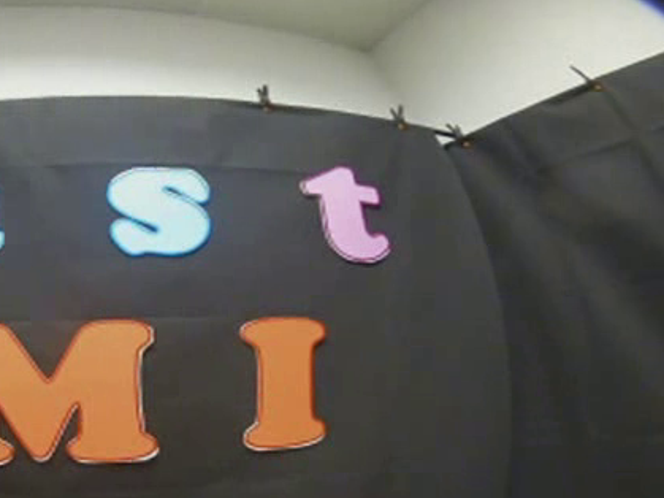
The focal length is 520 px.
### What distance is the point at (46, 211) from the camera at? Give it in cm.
Approximately 90.4 centimetres

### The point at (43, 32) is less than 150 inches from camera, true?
Yes

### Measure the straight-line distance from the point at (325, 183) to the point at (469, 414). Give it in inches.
Approximately 27.5 inches

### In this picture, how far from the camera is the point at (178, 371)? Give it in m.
Approximately 0.895 metres

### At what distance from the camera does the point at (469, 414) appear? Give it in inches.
Approximately 46.4 inches

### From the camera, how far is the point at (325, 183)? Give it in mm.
Approximately 1234 millimetres

